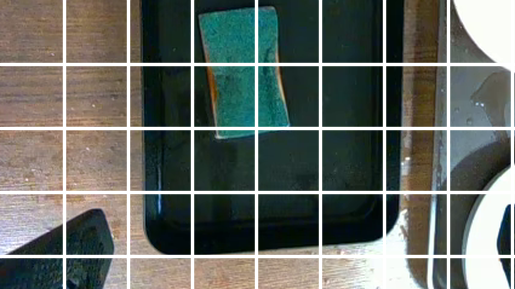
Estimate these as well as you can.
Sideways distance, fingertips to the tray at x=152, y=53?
Laterally, the tray at x=152, y=53 lies away from the gripper tips by 11.7 cm left.

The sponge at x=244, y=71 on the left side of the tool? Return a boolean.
true

